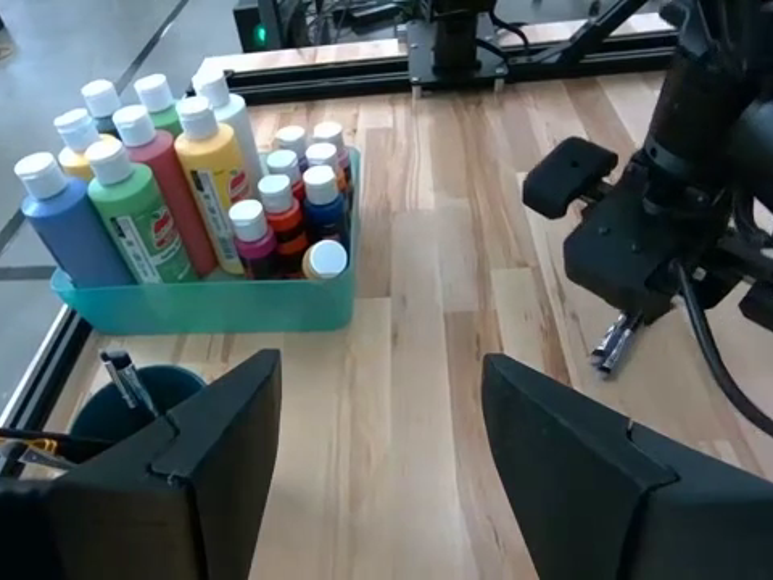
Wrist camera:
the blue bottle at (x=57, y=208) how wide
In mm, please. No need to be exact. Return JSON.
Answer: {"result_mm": 43}
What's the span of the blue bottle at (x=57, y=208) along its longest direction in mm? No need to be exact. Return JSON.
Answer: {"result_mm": 109}
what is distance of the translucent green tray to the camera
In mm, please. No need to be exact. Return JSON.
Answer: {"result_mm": 422}
